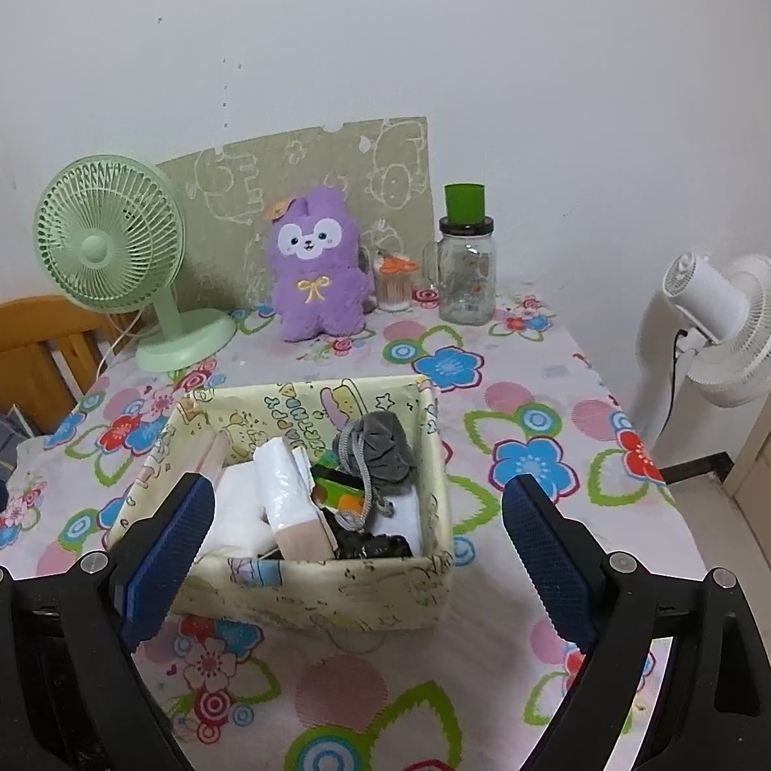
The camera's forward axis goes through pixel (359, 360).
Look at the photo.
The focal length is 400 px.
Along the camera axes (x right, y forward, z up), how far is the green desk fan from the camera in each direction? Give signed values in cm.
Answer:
-28.7, 37.5, 17.4
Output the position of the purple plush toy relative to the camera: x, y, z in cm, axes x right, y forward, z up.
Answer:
-4.6, 52.1, 10.6
